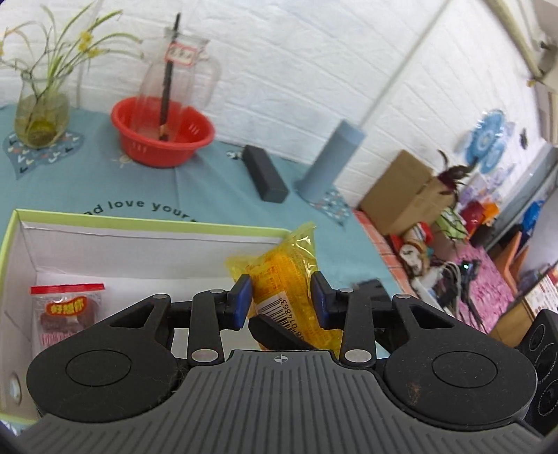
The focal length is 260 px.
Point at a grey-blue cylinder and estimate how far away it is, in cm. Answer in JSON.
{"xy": [347, 137], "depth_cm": 46.8}
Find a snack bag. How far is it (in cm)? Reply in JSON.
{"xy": [279, 275], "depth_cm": 15.1}
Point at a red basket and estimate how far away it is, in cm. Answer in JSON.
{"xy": [196, 133], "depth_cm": 45.4}
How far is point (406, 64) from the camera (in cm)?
53.0
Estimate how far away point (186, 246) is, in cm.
24.0
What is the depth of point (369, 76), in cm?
54.5
